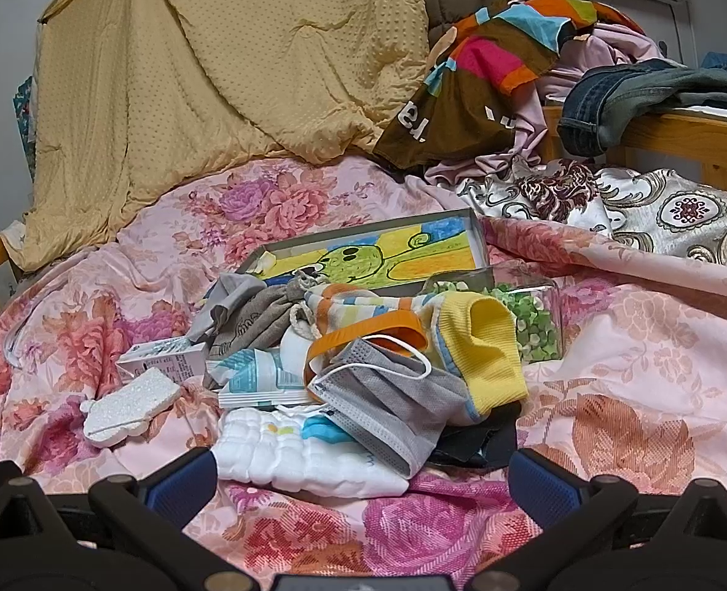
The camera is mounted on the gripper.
I want to know how far pixel column 139, row 522 is from the camera. I need it in cm.
Looks like 6.7cm.
Are the camera and pixel column 211, row 47 separated by more than 50cm?
yes
What is the depth value of pixel column 352, row 53? I need it in cm.
It's about 114.5cm away.
Given pixel column 537, row 102 and pixel column 579, row 262, return the one farther from the camera.
It would be pixel column 537, row 102.
So how far away from us is pixel column 206, row 229 in this picture? I need it in cm.
The camera is 91.5cm from pixel column 206, row 229.
